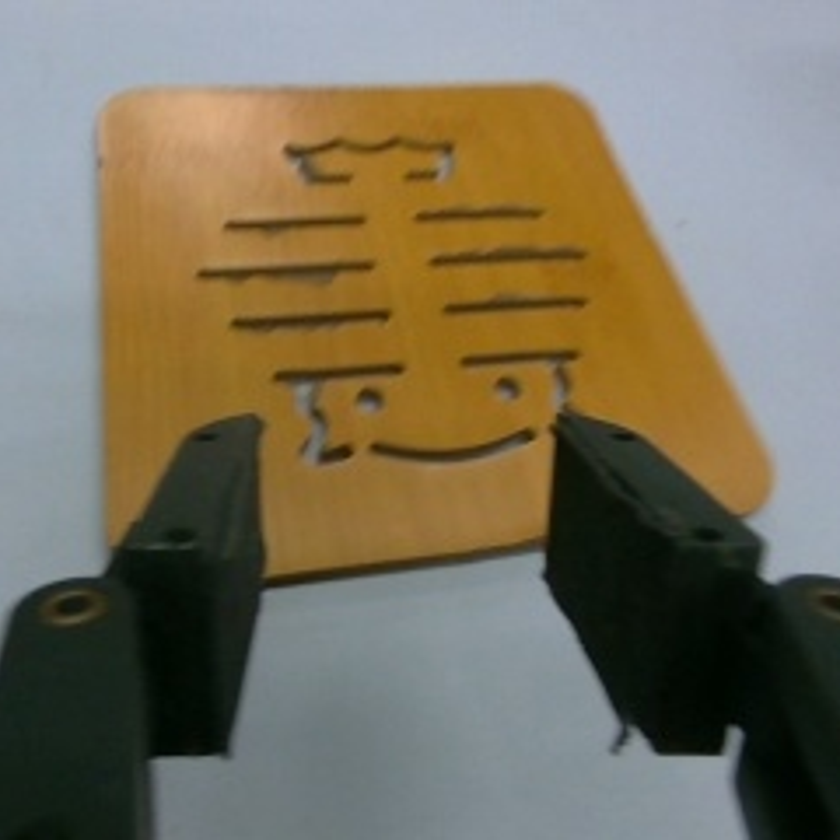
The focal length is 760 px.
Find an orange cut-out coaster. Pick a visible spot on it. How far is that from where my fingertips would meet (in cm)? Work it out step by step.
Where the fingertips would meet: pixel (408, 471), depth ≈ 11.4 cm
Orange cut-out coaster: pixel (390, 281), depth ≈ 18.1 cm
Ahead = object depth - fingertip depth = 18.1 - 11.4 = 6.7 cm
Right of the fingertips ≈ 0.1 cm
Down from the fingertips ≈ -4.1 cm
Distance = √(ahead² + right² + down²) = √(6.7² + 0.1² + (-4.1)²) = 7.9 cm
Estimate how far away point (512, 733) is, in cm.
13.4
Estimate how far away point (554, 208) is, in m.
0.20
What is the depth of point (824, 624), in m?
0.06
